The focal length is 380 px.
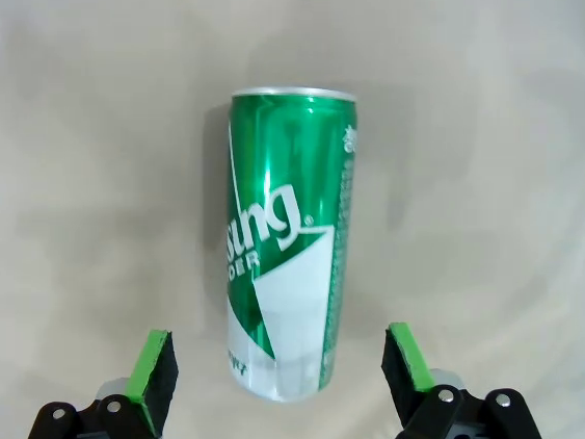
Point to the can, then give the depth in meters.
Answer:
(286, 258), 0.136 meters

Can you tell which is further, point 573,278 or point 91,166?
point 573,278

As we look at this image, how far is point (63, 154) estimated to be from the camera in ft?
0.53

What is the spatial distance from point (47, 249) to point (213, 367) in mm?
114

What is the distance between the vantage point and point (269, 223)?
0.435ft

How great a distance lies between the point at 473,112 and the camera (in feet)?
0.60

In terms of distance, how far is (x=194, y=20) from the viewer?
15.6cm

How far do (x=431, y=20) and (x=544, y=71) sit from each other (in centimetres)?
8.5

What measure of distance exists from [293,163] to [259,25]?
0.08 metres

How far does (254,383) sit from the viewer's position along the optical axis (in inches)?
6.11

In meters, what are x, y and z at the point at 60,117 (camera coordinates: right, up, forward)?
(-0.113, 0.051, 0.157)

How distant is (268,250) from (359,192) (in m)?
0.07

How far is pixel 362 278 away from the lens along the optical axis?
0.20 metres

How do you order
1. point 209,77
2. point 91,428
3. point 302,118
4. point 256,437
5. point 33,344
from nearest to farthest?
point 91,428 → point 302,118 → point 209,77 → point 33,344 → point 256,437

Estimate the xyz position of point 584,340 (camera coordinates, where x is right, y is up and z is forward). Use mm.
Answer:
(256, -102, 247)

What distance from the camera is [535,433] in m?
0.07

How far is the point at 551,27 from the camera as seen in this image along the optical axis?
0.580ft

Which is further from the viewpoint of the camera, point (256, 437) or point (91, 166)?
point (256, 437)
